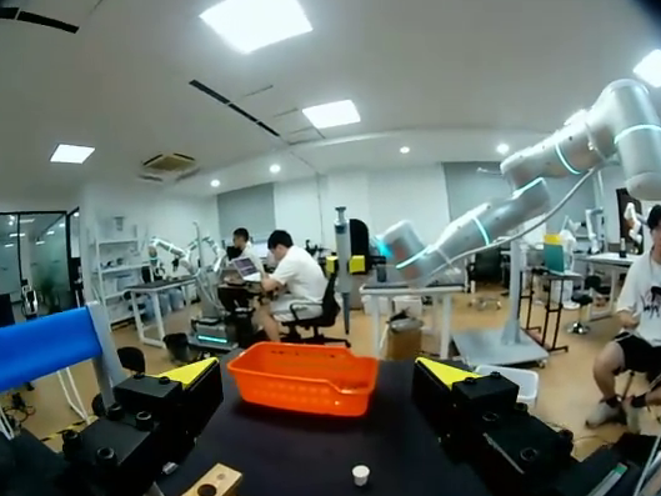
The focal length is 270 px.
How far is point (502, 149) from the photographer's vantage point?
3.845 metres

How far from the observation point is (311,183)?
561.9 centimetres

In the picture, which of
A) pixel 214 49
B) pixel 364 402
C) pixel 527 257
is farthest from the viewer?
pixel 527 257

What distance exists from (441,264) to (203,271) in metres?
2.716

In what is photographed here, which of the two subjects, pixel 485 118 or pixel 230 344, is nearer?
pixel 230 344

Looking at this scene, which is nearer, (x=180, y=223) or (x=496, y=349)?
(x=496, y=349)

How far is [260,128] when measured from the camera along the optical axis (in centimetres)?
313.7

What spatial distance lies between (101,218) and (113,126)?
2202 millimetres

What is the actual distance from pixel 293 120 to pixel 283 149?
0.881 metres

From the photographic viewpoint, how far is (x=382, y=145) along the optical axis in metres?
3.965

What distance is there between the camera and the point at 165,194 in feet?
15.823

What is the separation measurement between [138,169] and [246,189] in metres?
2.834

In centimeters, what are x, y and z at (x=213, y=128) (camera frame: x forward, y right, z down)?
(283.9, -143.2, -152.5)

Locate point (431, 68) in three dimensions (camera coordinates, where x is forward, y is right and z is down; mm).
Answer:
(1995, 996, -1747)

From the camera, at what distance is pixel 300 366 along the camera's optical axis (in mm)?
579

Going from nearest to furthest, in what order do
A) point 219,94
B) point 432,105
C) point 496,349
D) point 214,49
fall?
1. point 214,49
2. point 496,349
3. point 219,94
4. point 432,105

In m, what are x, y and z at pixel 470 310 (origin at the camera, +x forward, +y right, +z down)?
(3.315, 1.994, 0.850)

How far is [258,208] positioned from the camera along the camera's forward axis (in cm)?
595.0

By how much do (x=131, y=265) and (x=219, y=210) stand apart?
285.7cm

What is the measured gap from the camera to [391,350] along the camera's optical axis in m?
2.178

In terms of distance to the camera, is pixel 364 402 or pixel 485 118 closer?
pixel 364 402

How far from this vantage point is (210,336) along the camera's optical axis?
96.78 inches

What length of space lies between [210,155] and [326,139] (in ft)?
6.069
